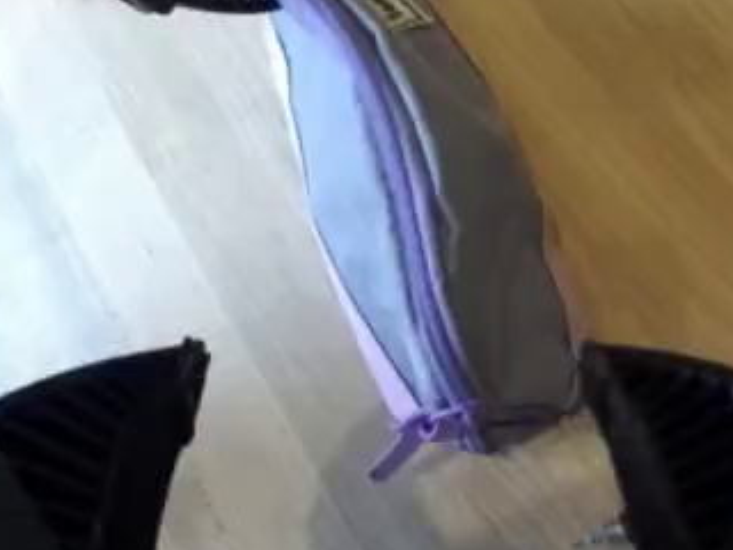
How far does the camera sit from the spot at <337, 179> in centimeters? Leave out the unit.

27.9

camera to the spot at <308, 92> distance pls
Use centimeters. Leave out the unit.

28.9

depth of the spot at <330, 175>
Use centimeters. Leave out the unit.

28.1

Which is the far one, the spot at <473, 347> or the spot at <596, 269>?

spot at <596, 269>

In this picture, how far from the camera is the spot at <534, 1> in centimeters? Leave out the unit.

36.4

